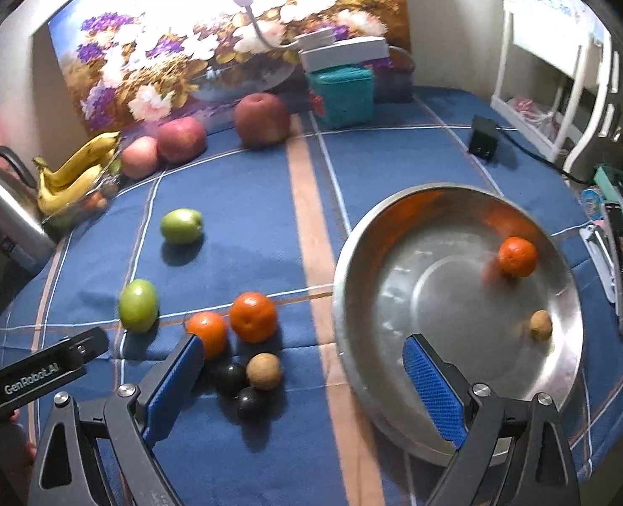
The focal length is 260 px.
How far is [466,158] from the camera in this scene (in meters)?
0.277

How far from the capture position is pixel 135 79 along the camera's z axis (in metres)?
0.267

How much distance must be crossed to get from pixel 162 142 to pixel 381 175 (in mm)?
301

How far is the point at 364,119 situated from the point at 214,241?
0.856 ft

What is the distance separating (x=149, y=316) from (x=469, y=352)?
26.2cm

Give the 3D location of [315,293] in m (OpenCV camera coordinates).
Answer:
(0.003, 0.032, 0.200)

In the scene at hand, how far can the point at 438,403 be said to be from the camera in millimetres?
72

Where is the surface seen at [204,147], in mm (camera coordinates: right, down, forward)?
(-157, -159, 337)

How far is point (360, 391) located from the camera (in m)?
0.130

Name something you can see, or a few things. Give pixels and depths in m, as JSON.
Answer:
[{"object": "steel bowl", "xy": [355, 245], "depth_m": 0.183}]

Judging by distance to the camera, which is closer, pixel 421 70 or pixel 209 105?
pixel 209 105

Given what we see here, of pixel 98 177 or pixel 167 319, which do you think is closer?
pixel 167 319

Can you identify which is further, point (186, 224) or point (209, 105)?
point (209, 105)

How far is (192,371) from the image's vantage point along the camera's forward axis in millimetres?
92

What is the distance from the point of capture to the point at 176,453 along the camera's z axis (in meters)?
0.134

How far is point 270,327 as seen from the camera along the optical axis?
17.3cm

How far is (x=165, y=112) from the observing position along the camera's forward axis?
12.79 inches

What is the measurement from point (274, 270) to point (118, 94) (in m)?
0.402
